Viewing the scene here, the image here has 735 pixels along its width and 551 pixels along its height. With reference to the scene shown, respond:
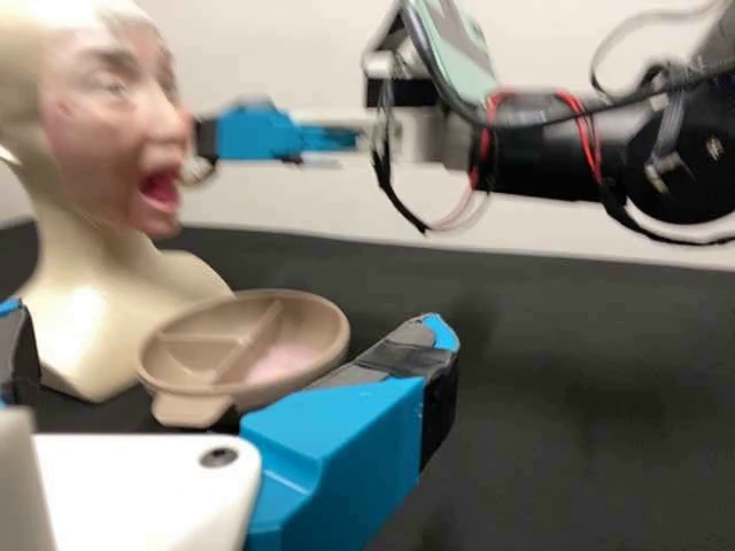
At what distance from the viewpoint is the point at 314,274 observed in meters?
0.765

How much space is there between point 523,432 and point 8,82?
502 millimetres

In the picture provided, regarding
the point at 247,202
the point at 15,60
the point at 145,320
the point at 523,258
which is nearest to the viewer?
the point at 15,60

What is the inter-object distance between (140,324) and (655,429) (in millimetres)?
502

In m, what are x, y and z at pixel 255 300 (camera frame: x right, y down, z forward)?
(-0.130, 0.028, 0.583)

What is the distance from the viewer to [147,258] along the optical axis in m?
0.594

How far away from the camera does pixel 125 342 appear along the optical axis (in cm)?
53.3

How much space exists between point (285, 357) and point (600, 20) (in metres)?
0.622

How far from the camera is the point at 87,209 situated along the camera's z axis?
478mm

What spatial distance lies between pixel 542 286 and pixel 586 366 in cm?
19.3

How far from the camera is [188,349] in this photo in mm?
518

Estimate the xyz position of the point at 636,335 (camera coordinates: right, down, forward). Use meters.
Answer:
(0.288, 0.064, 0.543)

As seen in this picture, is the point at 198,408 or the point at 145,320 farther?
the point at 145,320

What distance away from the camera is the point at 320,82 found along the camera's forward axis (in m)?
0.891

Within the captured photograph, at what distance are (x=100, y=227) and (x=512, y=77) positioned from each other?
0.609m

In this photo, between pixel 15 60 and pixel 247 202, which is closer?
pixel 15 60

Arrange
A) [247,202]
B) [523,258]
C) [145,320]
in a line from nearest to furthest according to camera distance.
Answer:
[145,320] → [523,258] → [247,202]

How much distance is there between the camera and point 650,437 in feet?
1.309

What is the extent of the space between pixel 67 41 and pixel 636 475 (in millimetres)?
541

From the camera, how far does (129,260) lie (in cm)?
57.0

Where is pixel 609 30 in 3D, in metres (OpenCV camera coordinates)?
(0.332, -0.339, 0.698)

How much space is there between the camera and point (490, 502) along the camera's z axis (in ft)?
1.160

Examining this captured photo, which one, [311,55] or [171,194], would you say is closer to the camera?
[171,194]
